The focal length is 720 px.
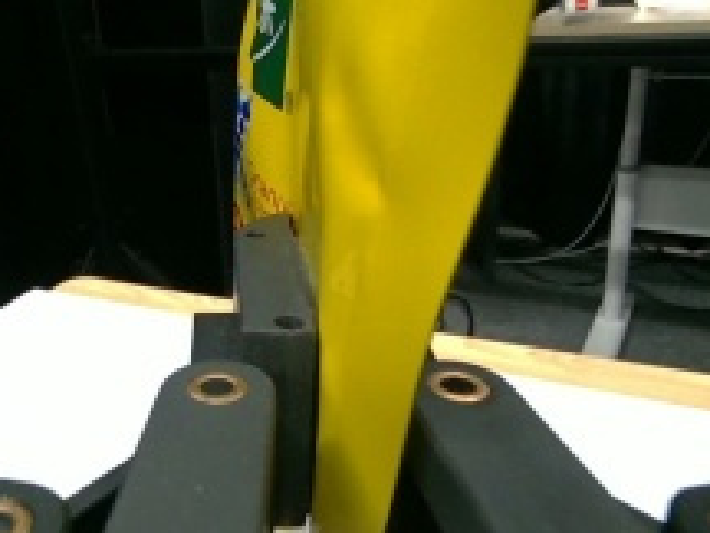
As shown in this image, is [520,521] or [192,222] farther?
[192,222]

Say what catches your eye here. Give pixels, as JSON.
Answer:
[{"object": "pouch", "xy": [392, 166]}]

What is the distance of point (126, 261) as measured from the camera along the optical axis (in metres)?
1.601

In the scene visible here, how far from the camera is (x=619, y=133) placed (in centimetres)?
184.8

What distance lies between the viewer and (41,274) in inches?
59.10

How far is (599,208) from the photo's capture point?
194.4 cm

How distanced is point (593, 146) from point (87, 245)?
1257 millimetres

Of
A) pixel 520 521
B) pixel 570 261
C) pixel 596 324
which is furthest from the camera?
pixel 570 261

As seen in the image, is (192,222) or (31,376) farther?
(192,222)

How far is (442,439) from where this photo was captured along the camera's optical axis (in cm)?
6.9

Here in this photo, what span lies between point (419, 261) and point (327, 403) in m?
0.023

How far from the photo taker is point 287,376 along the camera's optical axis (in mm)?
82

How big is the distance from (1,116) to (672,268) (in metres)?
1.708

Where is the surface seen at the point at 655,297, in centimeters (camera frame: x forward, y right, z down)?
(190.5, 72.3, 7.5)

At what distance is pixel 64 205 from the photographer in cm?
151.6

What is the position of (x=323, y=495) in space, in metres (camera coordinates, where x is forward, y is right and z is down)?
(0.082, -0.004, 0.026)

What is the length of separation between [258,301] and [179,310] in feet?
1.710

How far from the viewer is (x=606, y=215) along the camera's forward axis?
194.2cm
